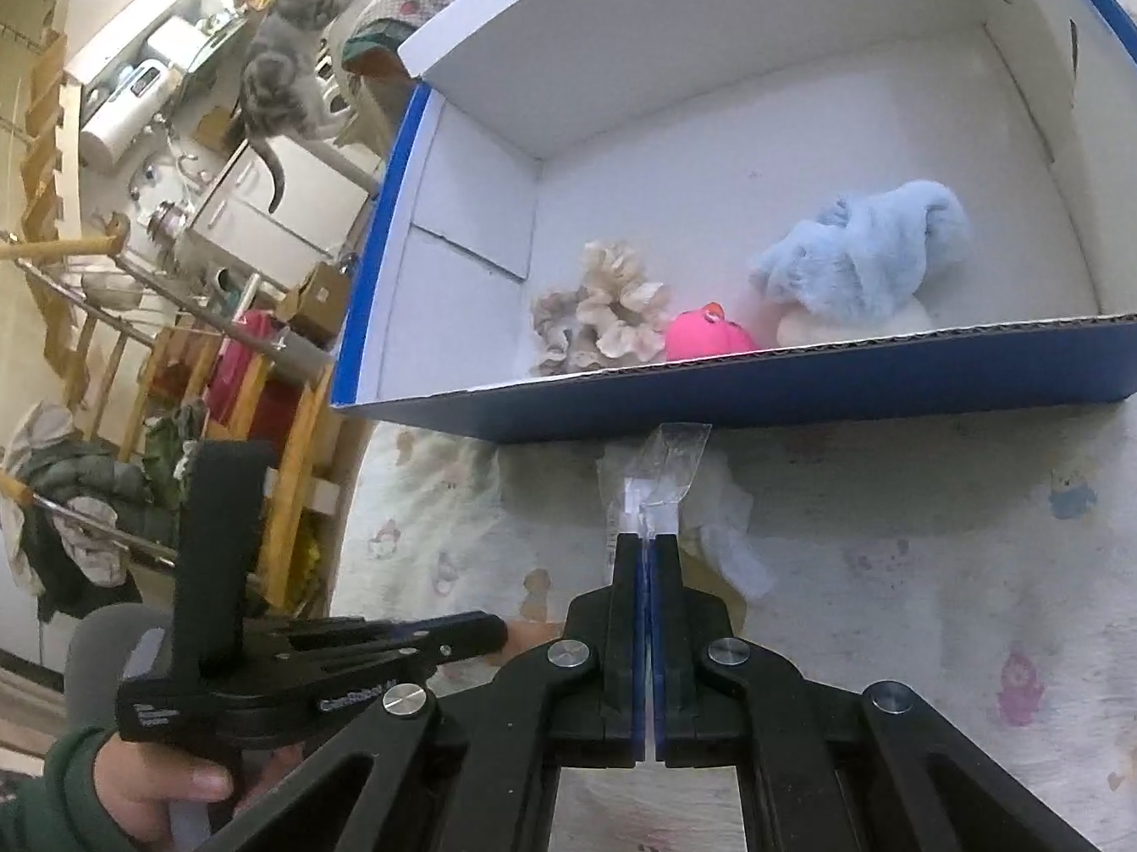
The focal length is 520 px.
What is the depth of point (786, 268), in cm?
18.3
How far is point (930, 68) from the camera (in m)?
0.200
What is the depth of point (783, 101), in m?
0.250
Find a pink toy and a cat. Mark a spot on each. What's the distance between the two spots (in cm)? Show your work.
Pink toy: at (709, 338), depth ≈ 20.8 cm
Cat: at (289, 59), depth ≈ 65.9 cm
Difference in the image plane ≈ 99.8 cm
Depth difference = 65.9 - 20.8 = 45.1 cm
Straight-line distance = √(difference in the image plane² + depth difference²) = √(99.8² + 45.1²) = 109.5 cm
